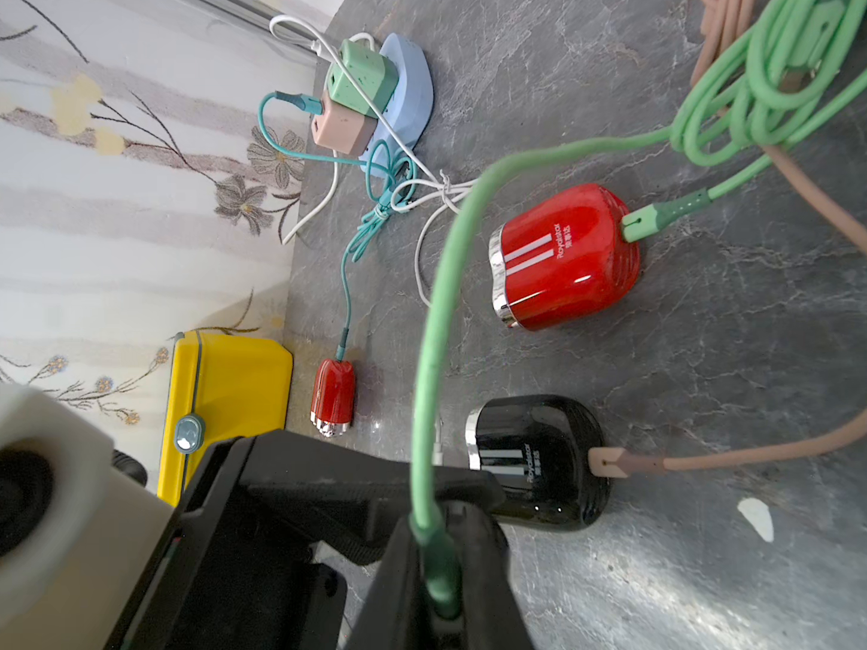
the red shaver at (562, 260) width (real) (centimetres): 6
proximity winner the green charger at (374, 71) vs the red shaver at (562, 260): red shaver
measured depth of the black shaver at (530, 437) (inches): 7
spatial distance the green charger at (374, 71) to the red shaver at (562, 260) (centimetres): 24
